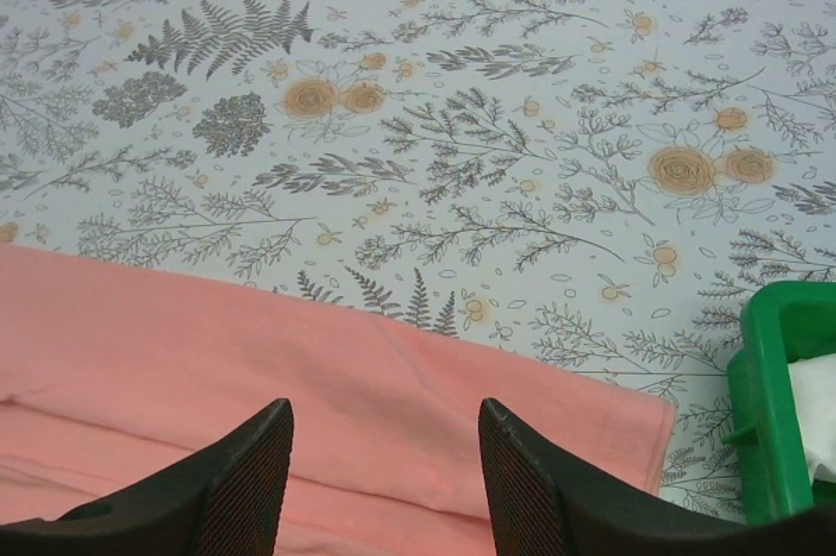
The gap between the jaw tips and the green bin at x=787, y=322 is about 20.8 cm.
Measured at the fingertips, my distance to the pink cloth at x=91, y=370 is 24.5 cm.
